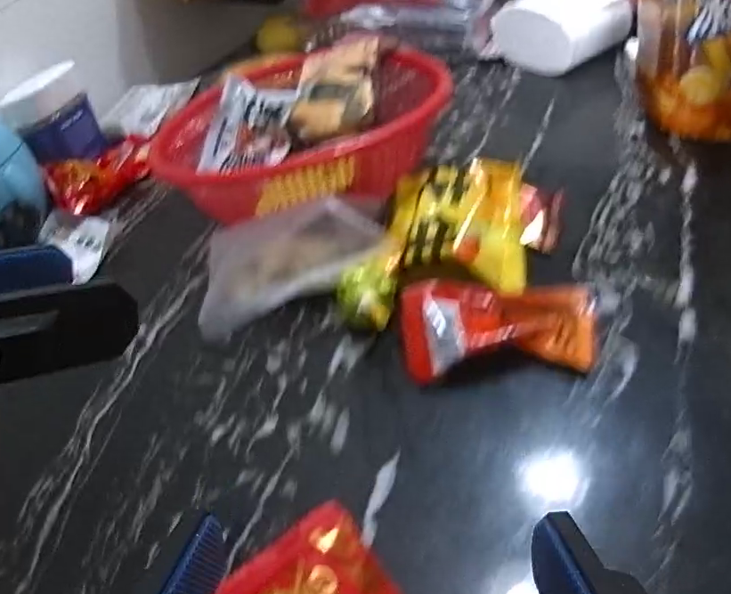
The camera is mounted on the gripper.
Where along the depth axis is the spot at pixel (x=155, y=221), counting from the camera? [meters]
Looks like 0.352 meters.
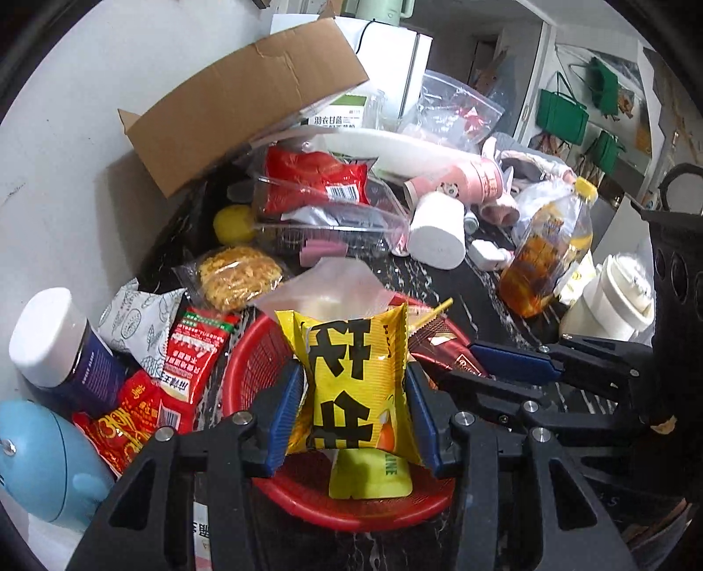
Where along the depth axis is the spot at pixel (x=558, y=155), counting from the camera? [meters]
Looks like 1.337 meters.
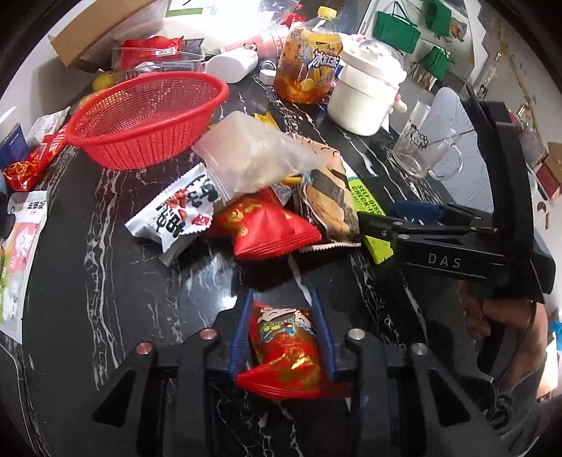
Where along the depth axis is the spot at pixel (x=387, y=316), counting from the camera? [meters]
Looks like 0.147 meters.
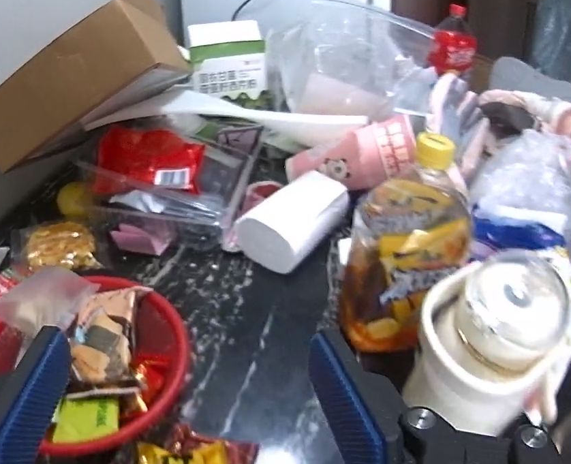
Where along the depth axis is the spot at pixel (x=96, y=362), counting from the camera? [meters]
Looks like 0.292 meters.
